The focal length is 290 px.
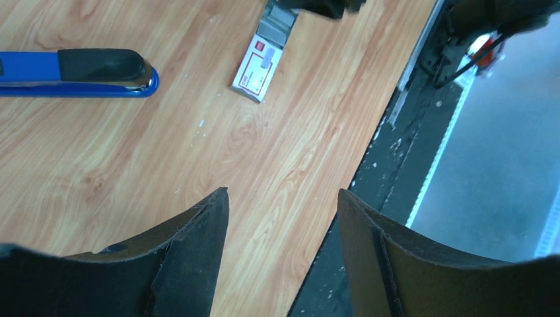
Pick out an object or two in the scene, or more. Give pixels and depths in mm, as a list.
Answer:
- stapler (72, 71): 228 mm

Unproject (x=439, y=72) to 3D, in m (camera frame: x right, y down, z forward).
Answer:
(0.237, -0.137, 0.435)

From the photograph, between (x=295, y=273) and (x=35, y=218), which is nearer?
(x=35, y=218)

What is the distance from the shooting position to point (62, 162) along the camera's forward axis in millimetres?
274

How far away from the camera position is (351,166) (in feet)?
1.307

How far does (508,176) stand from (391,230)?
0.575 metres

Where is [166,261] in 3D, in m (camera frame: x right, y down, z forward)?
(-0.029, 0.024, 0.068)

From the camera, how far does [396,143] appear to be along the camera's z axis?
0.422 meters

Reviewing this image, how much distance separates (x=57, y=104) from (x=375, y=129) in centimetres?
37.4

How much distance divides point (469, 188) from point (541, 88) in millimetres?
268

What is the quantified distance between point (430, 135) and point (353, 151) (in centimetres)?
14.1

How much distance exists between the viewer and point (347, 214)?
0.408ft

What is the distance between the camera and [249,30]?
0.334m

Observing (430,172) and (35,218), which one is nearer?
(35,218)

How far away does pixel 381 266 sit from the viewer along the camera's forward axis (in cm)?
8.3

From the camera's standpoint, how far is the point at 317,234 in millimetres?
385

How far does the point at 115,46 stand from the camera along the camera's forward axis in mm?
285

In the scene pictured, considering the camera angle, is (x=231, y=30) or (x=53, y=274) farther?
(x=231, y=30)
